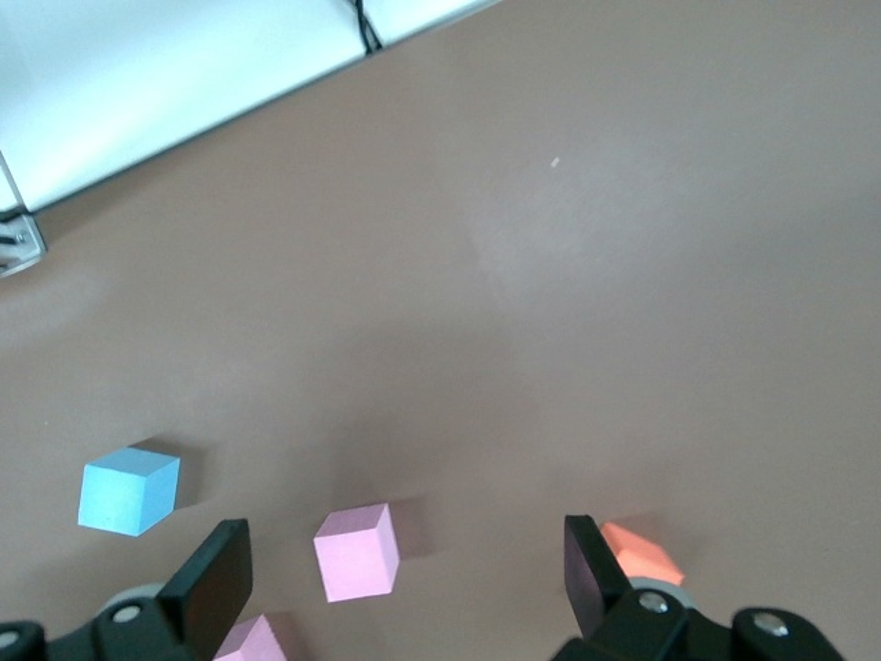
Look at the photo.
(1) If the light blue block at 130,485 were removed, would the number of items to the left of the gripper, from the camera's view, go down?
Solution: Yes.
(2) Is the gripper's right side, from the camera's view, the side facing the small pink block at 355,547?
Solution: No.
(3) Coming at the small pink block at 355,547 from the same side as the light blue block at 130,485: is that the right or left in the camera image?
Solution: Left.
